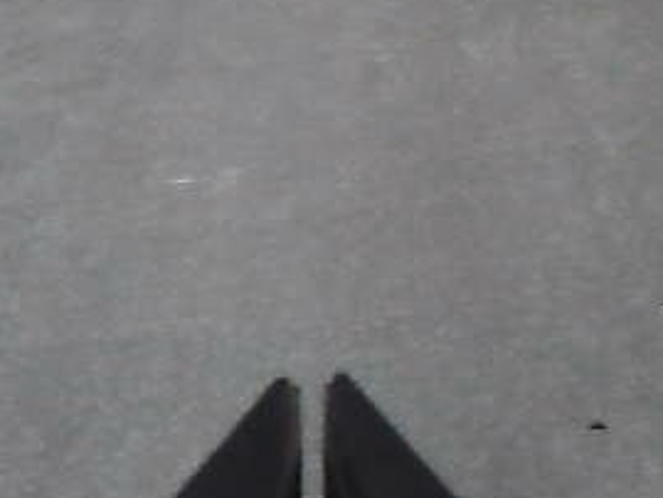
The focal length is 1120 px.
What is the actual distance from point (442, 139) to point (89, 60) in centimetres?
16.1

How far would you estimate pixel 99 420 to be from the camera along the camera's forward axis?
29.2 cm

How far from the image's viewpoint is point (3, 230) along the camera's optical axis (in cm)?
36.4

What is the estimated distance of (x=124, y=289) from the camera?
33.3 centimetres

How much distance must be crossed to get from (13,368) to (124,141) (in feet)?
0.375

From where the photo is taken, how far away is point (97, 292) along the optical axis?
33.3 cm

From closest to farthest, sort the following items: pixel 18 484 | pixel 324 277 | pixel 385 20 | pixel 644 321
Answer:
1. pixel 18 484
2. pixel 644 321
3. pixel 324 277
4. pixel 385 20

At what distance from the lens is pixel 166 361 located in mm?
307

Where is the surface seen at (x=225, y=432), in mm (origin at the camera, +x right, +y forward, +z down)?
(-26, 284, 46)

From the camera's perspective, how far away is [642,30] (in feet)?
1.387

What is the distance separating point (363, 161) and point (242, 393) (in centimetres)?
10.9

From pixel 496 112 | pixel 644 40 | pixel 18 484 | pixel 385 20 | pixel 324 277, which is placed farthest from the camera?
pixel 385 20

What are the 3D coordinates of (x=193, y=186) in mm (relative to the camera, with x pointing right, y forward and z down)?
(-46, 372, -21)

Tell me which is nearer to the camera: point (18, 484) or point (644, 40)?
point (18, 484)

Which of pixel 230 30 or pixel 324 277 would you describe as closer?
pixel 324 277

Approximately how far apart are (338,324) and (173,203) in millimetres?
84

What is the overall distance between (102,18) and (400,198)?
0.648ft

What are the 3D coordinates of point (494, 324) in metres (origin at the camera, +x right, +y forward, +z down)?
(0.044, 0.305, 0.020)

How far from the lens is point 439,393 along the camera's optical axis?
0.943ft

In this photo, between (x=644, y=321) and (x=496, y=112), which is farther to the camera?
(x=496, y=112)

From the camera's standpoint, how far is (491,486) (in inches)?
10.34

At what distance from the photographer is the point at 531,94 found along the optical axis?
1.297 ft
